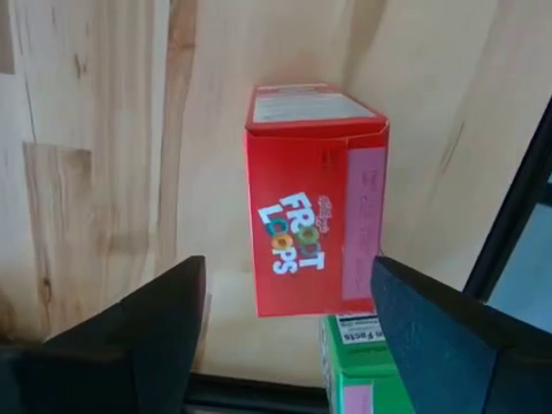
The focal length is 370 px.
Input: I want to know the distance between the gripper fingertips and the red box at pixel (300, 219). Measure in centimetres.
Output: 2.0 centimeters.
